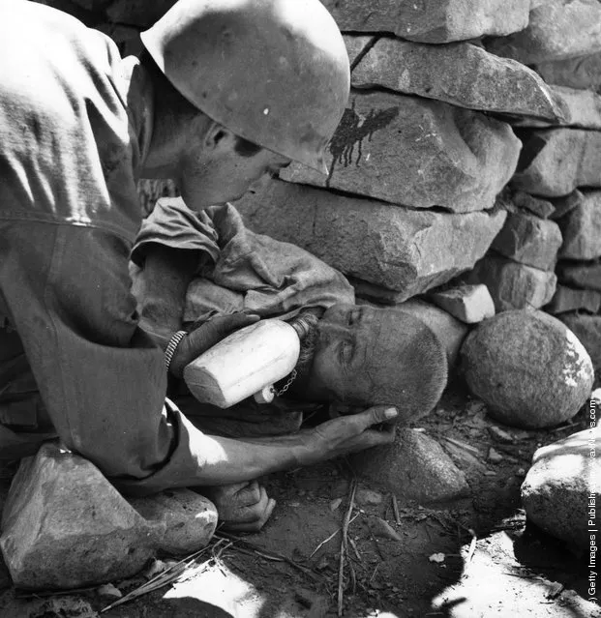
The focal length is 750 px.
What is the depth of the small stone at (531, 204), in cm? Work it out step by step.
Edges: (513, 195), (553, 213)
True size ≈ 25.6 cm
Size in pixels = √((553 - 513)² + (213 - 195)²) = 44 px
Distance from the camera = focal length · true size / size in pixels = 750 · 25.6 / 44 = 436.4 cm
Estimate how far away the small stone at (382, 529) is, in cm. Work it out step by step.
Edges: (368, 527), (401, 536)
True size ≈ 13.0 cm
Size in pixels = √((401 - 368)² + (536 - 527)²) = 34 px
Distance from the camera = focal length · true size / size in pixels = 750 · 13.0 / 34 = 286.8 cm
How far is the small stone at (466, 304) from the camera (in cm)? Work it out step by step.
Edges: (431, 303), (488, 289)
True size ≈ 30.9 cm
Size in pixels = √((488 - 431)² + (303 - 289)²) = 59 px
Distance from the camera = focal length · true size / size in pixels = 750 · 30.9 / 59 = 392.8 cm
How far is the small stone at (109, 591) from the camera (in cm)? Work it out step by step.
Edges: (97, 590), (122, 595)
True size ≈ 7.8 cm
Size in pixels = √((122 - 97)² + (595 - 590)²) = 25 px
Distance from the camera = focal length · true size / size in pixels = 750 · 7.8 / 25 = 234.0 cm
